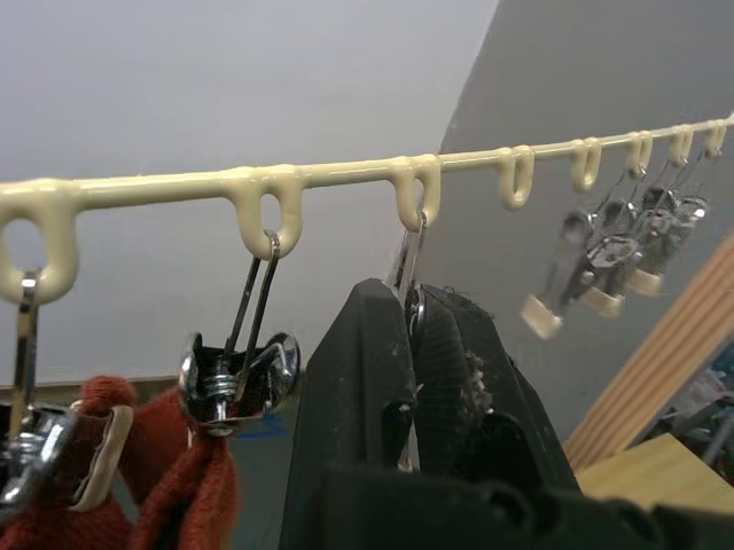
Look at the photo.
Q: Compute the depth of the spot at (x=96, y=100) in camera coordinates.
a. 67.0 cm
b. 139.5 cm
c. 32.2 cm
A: a
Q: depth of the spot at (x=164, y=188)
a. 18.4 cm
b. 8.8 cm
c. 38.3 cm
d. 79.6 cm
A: b
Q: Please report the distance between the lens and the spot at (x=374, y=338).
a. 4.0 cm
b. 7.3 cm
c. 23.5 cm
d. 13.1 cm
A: b
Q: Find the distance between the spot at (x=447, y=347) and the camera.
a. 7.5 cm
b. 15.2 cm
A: a
